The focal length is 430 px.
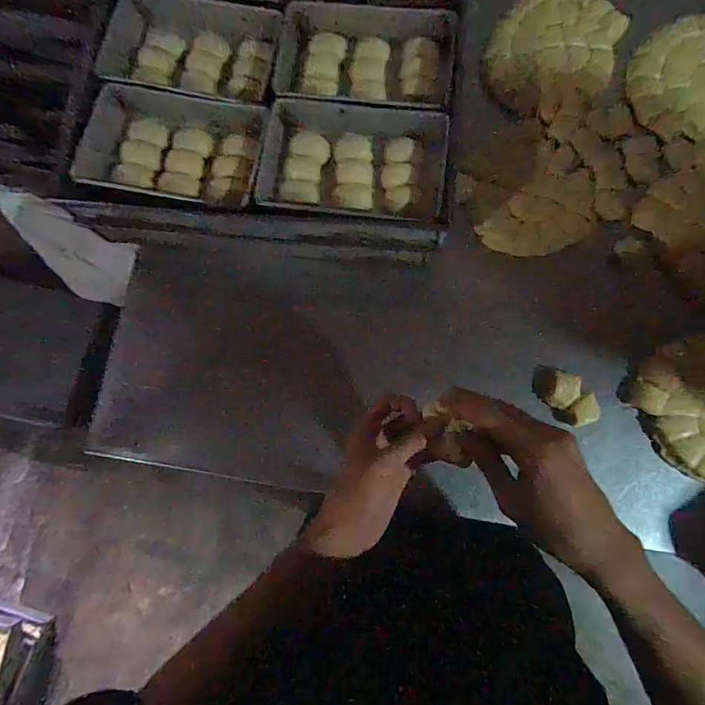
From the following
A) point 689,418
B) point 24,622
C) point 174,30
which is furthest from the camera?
point 24,622

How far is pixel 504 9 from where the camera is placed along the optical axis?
56.0cm

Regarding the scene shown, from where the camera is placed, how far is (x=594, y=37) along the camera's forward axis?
0.562m

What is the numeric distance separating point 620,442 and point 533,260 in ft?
0.818

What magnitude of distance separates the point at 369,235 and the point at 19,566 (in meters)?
1.562

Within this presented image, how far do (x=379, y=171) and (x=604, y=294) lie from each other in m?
0.317

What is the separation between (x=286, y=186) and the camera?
20.20 inches

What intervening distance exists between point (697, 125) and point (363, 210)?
45.9cm

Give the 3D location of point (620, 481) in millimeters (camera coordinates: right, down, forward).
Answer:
(322, 155, 490)

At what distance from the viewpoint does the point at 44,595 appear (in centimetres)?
133.4

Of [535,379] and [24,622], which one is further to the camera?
[24,622]

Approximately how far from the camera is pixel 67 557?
135.6 centimetres

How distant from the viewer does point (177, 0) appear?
0.560 metres

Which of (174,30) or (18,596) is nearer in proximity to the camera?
(174,30)

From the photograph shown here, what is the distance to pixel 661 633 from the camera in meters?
0.269

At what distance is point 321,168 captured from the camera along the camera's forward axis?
0.517 m

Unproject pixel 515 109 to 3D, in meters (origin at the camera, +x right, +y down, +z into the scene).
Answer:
(0.220, -0.326, 0.559)

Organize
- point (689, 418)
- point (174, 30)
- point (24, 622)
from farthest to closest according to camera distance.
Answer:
point (24, 622), point (174, 30), point (689, 418)

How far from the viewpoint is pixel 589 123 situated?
55.4 cm

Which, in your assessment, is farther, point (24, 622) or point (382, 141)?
point (24, 622)

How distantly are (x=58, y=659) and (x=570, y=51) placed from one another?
1901mm

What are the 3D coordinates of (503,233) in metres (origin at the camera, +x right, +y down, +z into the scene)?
(0.199, -0.155, 0.545)

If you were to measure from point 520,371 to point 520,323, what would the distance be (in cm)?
6.2
